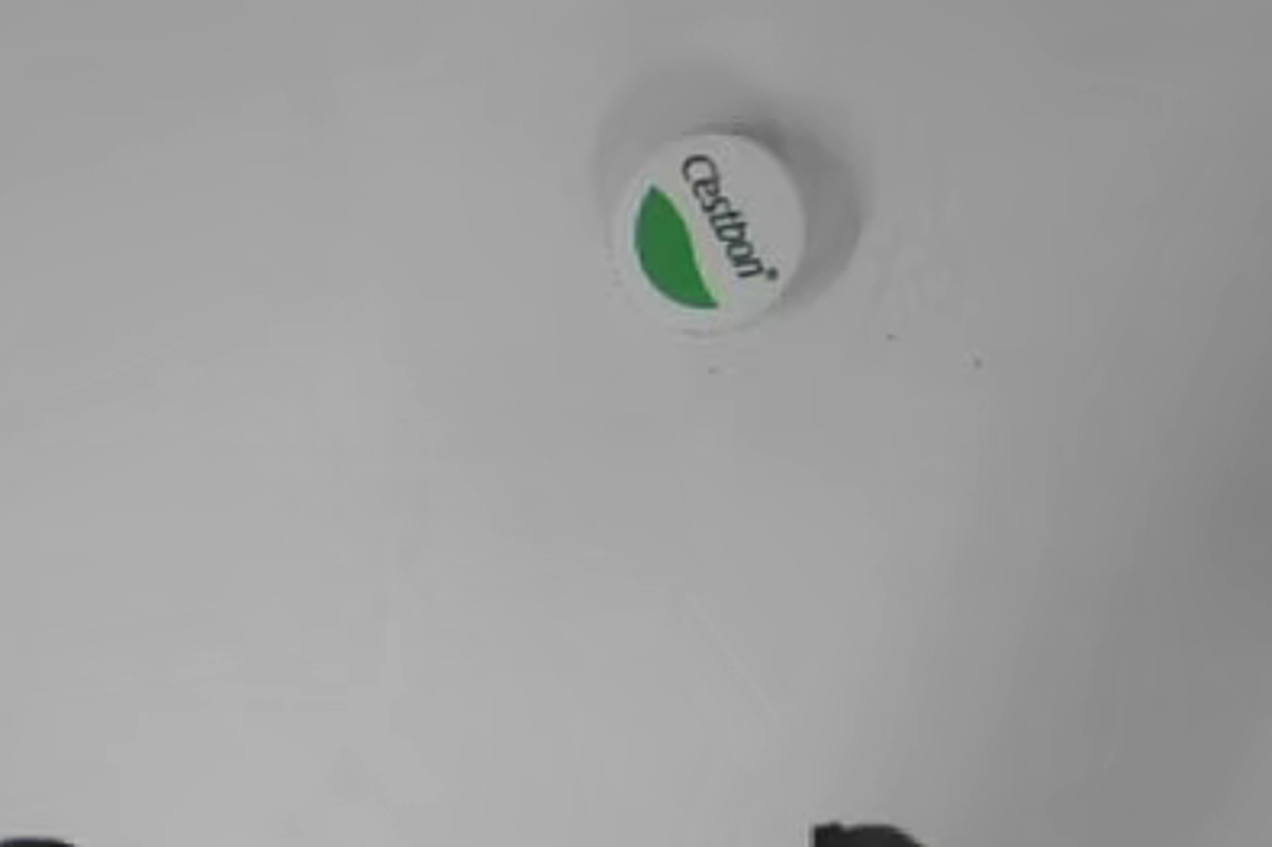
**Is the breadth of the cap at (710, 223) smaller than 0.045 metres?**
yep

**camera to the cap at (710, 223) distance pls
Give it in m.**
0.243

